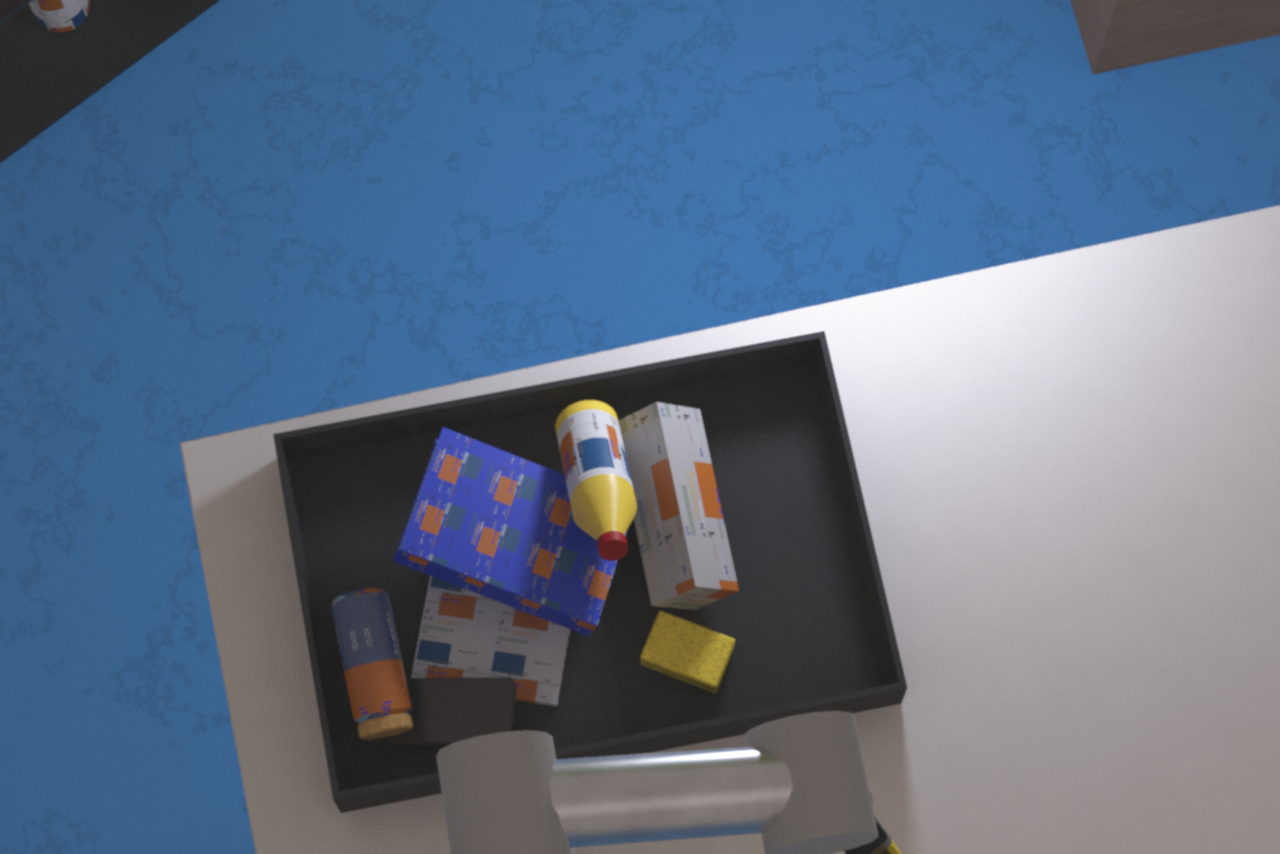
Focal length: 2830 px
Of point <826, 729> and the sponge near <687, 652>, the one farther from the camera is the sponge near <687, 652>.
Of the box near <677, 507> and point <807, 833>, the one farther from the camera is the box near <677, 507>.
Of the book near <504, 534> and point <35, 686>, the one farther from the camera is point <35, 686>.
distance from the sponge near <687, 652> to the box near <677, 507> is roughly 0.15 m
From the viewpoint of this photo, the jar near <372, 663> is 2.90 m away.
